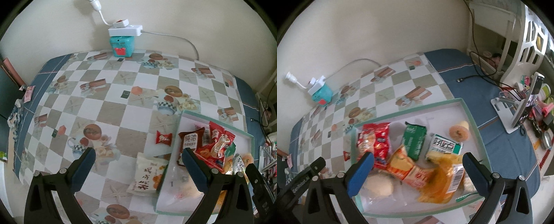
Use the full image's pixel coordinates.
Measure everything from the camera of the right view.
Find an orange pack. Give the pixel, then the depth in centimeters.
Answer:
(405, 165), 16.4 centimeters

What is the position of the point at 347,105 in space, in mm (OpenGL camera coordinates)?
(-255, 58, -328)

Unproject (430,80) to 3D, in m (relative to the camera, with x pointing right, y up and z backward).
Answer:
(0.042, 0.130, -0.317)

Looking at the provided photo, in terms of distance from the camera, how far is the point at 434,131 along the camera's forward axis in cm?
24.1

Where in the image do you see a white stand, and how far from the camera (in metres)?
(508, 121), 0.219 metres

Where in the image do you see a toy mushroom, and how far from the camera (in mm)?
[458,133], 203 mm

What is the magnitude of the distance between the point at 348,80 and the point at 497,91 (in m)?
0.604

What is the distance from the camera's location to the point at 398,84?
33.0 cm

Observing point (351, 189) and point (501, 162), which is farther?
point (501, 162)

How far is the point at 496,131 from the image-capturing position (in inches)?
8.60

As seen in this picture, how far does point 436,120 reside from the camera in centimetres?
25.3

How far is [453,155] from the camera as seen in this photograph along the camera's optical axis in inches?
6.32

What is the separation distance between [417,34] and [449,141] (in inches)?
16.74

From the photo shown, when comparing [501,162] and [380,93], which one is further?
[380,93]

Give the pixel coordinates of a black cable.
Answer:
[479,75]

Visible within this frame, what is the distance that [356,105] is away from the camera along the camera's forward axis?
12.69 inches

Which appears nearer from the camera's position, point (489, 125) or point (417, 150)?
point (417, 150)

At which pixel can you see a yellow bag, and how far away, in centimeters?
[441, 179], 14.3 centimeters

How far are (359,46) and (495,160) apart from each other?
0.572 m

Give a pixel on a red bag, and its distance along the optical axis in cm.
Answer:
(377,141), 17.9 cm

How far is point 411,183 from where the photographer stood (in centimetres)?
16.2

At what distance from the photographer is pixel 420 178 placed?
6.48 inches

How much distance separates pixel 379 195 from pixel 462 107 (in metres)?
0.267
